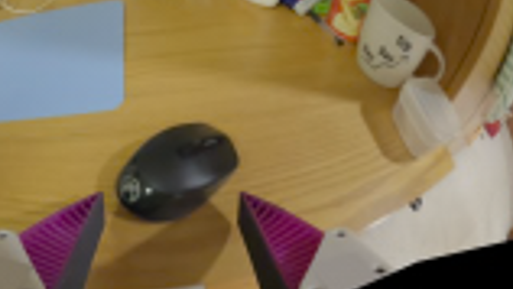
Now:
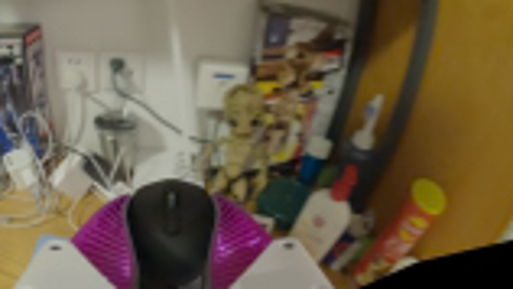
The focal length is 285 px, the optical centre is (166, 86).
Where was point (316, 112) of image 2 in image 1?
out of view
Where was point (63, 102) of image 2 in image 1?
out of view
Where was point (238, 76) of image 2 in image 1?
out of view
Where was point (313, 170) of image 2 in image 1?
out of view
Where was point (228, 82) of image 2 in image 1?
out of view
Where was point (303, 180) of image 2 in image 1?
out of view
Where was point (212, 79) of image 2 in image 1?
out of view
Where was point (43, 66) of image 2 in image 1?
out of view
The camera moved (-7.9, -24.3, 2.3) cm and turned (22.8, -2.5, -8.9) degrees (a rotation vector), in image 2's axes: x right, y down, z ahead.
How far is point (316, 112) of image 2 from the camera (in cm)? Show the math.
Match in image 1: out of view, so can't triangulate
Depth by eye ≈ 51.7 cm
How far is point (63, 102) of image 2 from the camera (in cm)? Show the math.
Match in image 1: out of view, so can't triangulate
Depth by eye ≈ 60.0 cm
